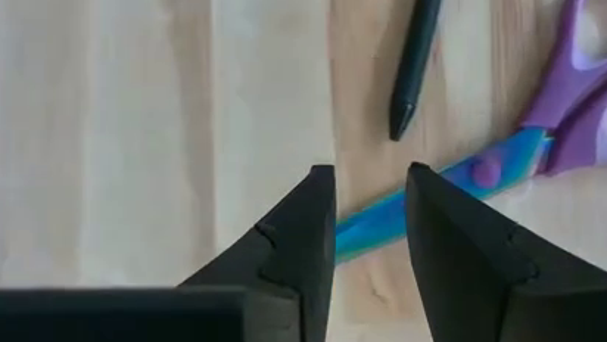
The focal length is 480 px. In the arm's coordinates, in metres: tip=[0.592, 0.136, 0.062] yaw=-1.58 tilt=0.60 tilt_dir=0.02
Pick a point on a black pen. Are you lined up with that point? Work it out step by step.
Black pen: at (416, 44)
Spot straight below the gripper: (366, 205)
Offset right in the image ≈ 0.019 m
Offset up in the image ≈ 0.059 m
Image right, in the arm's axes = (cos(yaw), sin(yaw)) = (cos(-1.58), sin(-1.58)) = (-0.009, -1.000)
Image up, in the arm's axes = (-sin(yaw), cos(yaw)) = (1.000, -0.009)
Move = offset right × image right + offset up × image up = 0.019 × (-0.009, -1.000) + 0.059 × (1.000, -0.009) = (0.059, -0.020) m
Target = tip + move = (0.592, 0.136) + (0.059, -0.020) = (0.651, 0.116) m
Length of the move = √(0.059² + (-0.020)²) = 0.062 m
Lined up (within 0.02 m)? 0.062 ≥ 0.02, so no
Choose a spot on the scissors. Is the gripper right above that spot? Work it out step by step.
Scissors: at (560, 142)
Spot straight below the gripper: (366, 205)
Offset right in the image ≈ 0.070 m
Offset up in the image ≈ 0.023 m
Image right, in the arm's axes = (cos(yaw), sin(yaw)) = (cos(-1.58), sin(-1.58)) = (-0.009, -1.000)
Image up, in the arm's axes = (-sin(yaw), cos(yaw)) = (1.000, -0.009)
Move = offset right × image right + offset up × image up = 0.070 × (-0.009, -1.000) + 0.023 × (1.000, -0.009) = (0.022, -0.070) m
Target = tip + move = (0.592, 0.136) + (0.022, -0.070) = (0.614, 0.066) m
Length of the move = √(0.022² + (-0.070)²) = 0.073 m
Lined up (within 0.02 m)? 0.073 ≥ 0.02, so no
